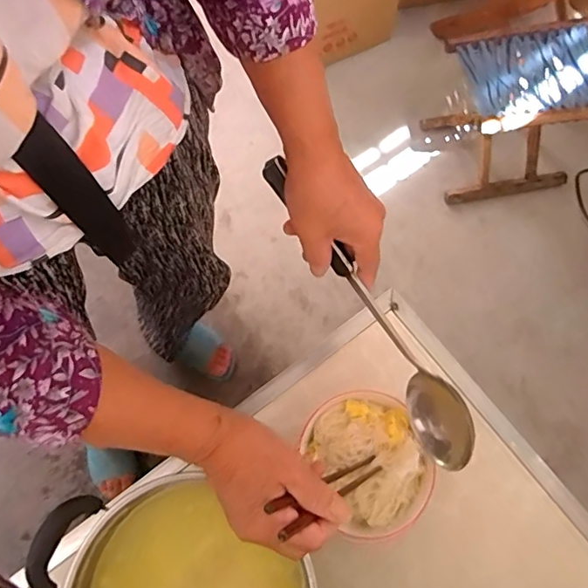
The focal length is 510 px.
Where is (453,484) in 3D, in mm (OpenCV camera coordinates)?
(193, 230, 635)

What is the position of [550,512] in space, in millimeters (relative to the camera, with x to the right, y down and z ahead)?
(303, 258, 621)

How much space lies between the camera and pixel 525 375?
1.191 meters

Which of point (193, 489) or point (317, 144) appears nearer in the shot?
point (317, 144)

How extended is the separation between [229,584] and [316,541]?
0.624ft

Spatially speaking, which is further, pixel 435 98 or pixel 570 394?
pixel 435 98

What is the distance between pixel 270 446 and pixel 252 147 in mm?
1091

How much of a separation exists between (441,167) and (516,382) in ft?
1.850

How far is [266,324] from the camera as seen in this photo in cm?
122.0

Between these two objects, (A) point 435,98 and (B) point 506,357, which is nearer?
(B) point 506,357

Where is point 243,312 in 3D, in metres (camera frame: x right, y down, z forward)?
(-0.118, 0.043, 1.219)

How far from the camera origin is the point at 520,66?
108.6 cm

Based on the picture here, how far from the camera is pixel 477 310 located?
4.094 feet

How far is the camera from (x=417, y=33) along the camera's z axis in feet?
4.853

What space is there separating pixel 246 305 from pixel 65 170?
89.9cm

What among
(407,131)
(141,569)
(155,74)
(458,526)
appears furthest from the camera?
(407,131)

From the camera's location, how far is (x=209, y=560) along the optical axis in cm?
53.0

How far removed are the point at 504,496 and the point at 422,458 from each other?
14.6 cm

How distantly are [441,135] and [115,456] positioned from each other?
1116 millimetres

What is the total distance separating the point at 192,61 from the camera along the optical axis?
1.494 feet

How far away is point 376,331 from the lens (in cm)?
68.8

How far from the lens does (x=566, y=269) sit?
126.6cm

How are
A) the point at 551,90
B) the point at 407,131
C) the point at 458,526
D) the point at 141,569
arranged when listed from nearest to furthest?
the point at 141,569 → the point at 458,526 → the point at 551,90 → the point at 407,131
